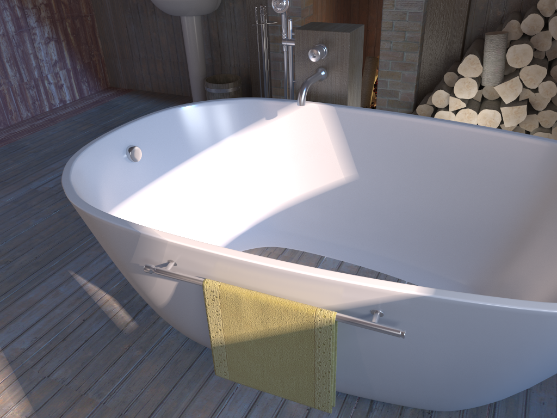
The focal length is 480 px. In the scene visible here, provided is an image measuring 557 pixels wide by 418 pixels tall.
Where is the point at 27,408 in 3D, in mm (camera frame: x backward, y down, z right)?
(-1621, 670, -843)

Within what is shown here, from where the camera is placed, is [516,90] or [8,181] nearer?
[516,90]

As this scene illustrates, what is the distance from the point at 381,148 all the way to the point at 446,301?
1150 mm

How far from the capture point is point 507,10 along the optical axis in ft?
9.99

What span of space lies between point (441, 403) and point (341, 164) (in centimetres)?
113

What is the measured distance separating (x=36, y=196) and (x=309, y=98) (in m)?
1.78

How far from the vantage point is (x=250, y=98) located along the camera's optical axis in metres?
2.30

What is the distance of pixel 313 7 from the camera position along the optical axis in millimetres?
3846

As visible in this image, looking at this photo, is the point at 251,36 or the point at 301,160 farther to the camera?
the point at 251,36

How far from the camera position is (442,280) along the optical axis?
81.0 inches

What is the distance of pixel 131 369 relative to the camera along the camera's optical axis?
1.75m

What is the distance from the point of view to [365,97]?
388cm

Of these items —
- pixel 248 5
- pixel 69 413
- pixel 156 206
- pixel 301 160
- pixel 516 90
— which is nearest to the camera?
pixel 69 413

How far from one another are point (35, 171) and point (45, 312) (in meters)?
1.53

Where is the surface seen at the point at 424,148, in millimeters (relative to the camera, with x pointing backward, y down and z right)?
(-2008, -253, 606)

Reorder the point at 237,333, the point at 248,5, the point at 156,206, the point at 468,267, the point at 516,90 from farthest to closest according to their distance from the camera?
the point at 248,5
the point at 516,90
the point at 156,206
the point at 468,267
the point at 237,333

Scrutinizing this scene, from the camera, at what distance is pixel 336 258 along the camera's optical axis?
7.43 feet

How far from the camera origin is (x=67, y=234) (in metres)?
2.54

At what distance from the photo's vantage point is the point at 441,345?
1177mm

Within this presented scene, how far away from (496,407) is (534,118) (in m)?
1.96

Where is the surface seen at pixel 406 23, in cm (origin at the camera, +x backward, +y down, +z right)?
(-315, -121, 83)

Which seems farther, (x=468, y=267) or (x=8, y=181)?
(x=8, y=181)

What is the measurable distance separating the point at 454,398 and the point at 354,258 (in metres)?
0.94
